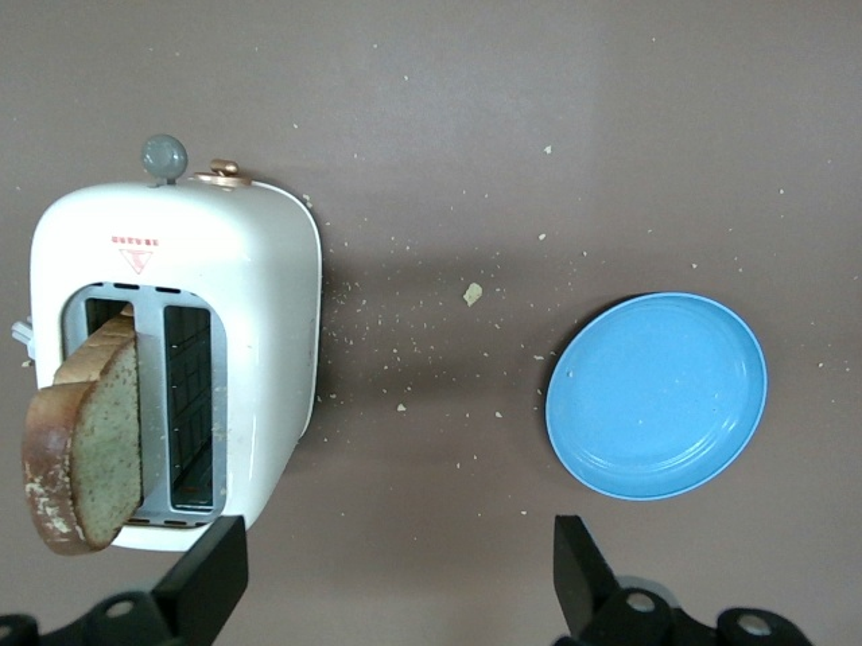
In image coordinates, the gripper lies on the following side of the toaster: right.
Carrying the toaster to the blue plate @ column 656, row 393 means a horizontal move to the right in the frame.
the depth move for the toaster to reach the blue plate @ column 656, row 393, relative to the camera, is farther
